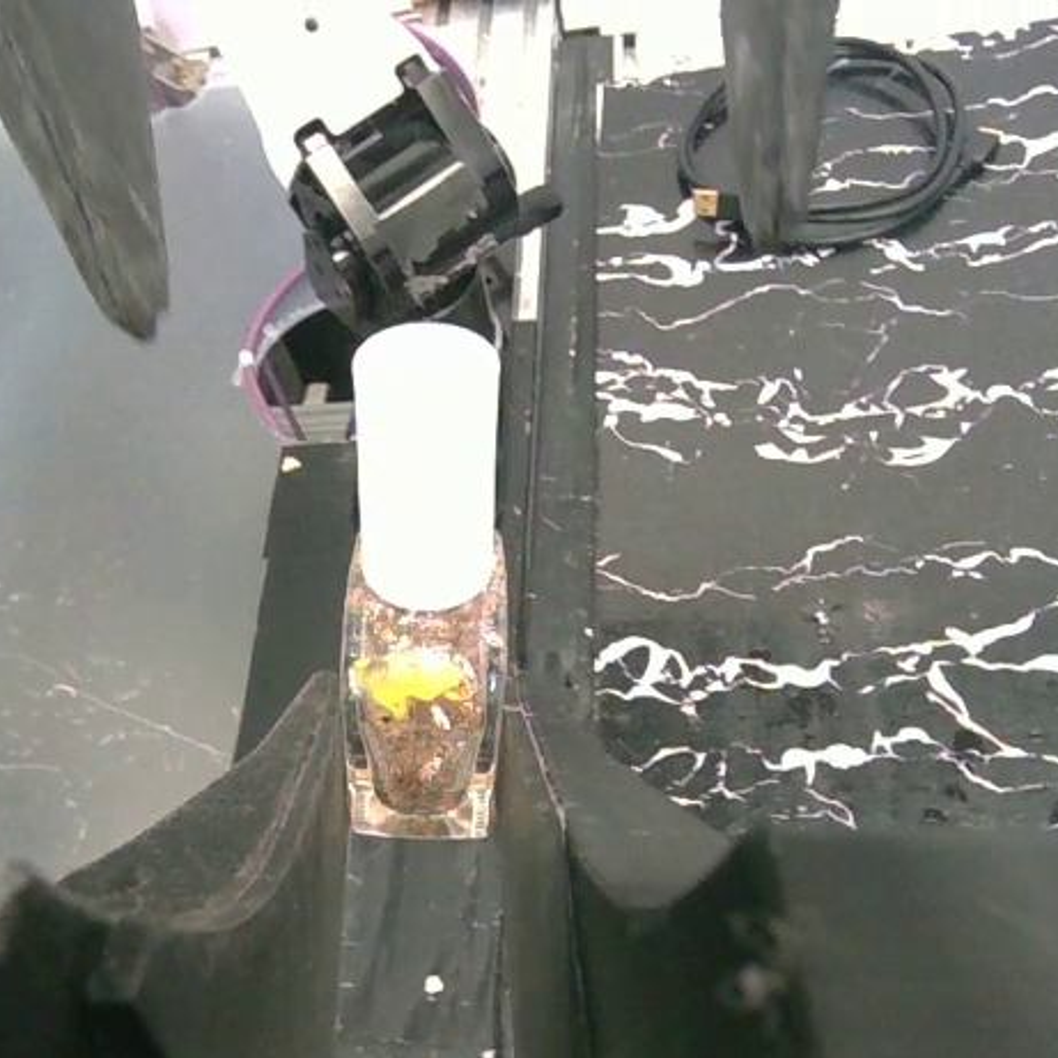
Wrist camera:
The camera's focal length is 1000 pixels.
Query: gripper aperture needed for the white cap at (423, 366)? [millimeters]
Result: around 14 mm
